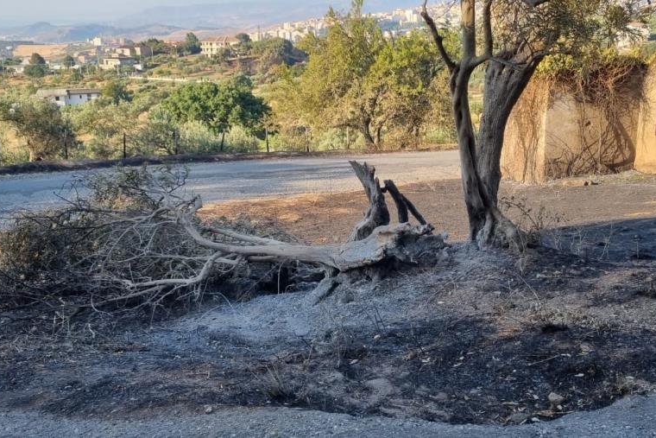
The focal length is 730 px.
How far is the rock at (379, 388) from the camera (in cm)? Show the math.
Edges: (367, 386), (394, 386)
Actual size: about 19.7 cm
Apparent size = 394 - 367 = 27 px
Distance = focal length * actual size / apparent size = 730 * 19.7 / 27 = 532.6 cm
